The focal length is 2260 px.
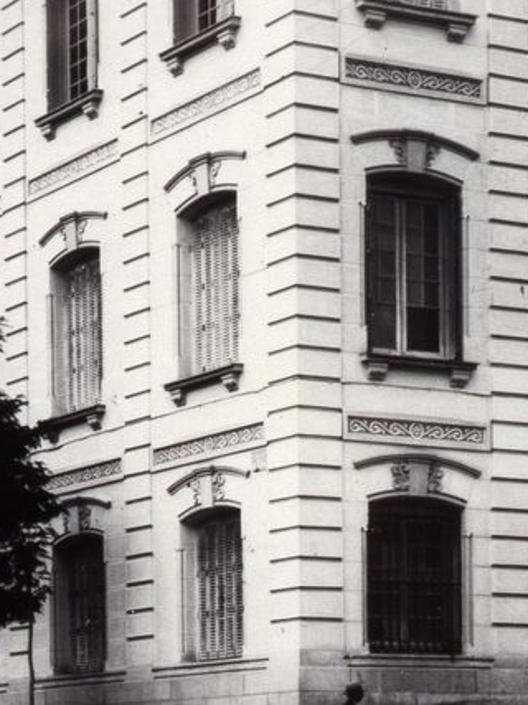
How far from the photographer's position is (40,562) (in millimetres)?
24719

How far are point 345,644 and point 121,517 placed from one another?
401cm

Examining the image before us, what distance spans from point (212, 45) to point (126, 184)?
2.20m

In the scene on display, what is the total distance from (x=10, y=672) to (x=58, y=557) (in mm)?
1447

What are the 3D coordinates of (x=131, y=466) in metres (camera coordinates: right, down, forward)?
(-1.48, 1.27, 25.22)

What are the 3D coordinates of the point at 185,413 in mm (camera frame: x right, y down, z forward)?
(-854, 665, 24633)

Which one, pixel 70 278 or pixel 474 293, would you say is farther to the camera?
pixel 70 278

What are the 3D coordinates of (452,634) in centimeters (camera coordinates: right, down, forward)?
(187, 280, 2262)

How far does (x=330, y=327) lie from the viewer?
924 inches

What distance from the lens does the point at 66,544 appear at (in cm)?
2629

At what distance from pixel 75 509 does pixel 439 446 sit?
16.0 ft

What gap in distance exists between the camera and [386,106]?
23697mm

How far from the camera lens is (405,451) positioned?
2361cm

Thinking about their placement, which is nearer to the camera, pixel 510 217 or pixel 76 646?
pixel 510 217

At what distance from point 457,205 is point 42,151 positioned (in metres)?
5.10

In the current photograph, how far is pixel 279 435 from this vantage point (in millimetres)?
23689

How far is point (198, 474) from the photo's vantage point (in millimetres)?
24549

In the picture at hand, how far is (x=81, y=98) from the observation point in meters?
25.2

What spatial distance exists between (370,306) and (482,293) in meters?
1.77

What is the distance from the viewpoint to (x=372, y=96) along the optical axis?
23.6 m
